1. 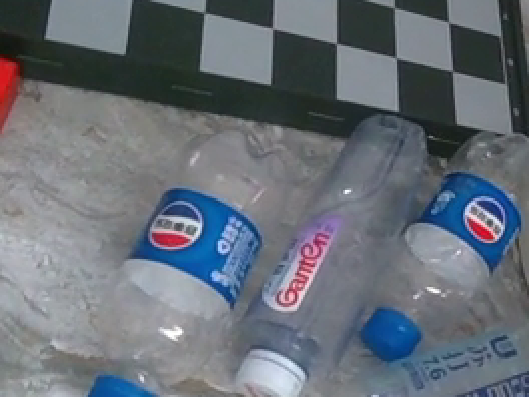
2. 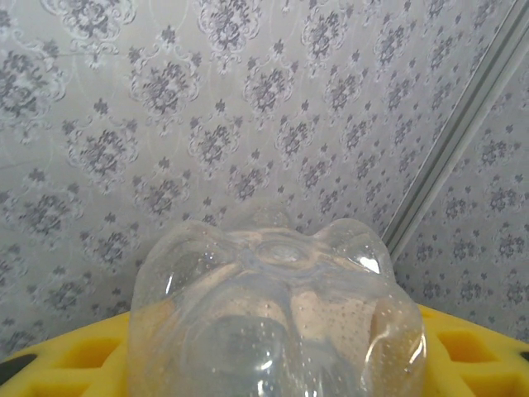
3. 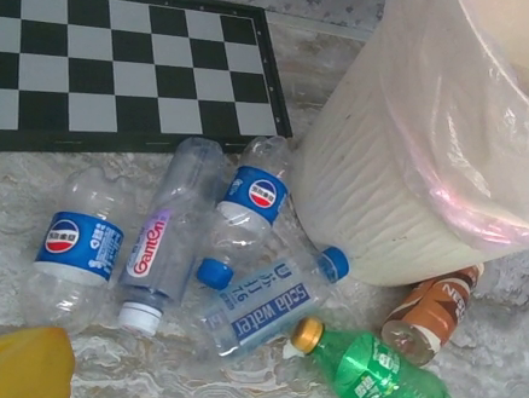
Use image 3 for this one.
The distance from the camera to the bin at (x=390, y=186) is 36.4 cm.
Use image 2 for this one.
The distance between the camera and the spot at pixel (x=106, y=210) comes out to 35.1 cm.
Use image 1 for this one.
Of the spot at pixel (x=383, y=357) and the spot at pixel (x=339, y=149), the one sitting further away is the spot at pixel (x=339, y=149).
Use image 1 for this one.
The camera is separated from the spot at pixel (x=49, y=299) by 41.7 cm.
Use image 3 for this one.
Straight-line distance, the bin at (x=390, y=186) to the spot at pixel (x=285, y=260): 12.3 cm.
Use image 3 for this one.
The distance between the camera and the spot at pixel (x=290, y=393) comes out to 44.1 cm.
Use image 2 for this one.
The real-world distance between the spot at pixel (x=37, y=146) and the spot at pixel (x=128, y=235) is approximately 14.4 cm.
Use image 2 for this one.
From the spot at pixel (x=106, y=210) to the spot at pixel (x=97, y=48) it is 16.7 cm.
